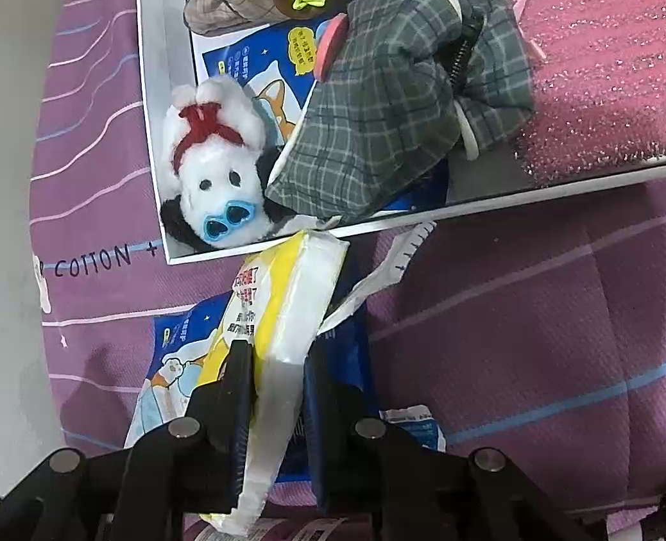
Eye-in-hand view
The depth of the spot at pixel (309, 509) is thirteen centimetres.
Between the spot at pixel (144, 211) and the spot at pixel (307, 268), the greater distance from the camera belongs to the spot at pixel (144, 211).
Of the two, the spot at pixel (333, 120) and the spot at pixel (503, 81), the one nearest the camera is the spot at pixel (503, 81).
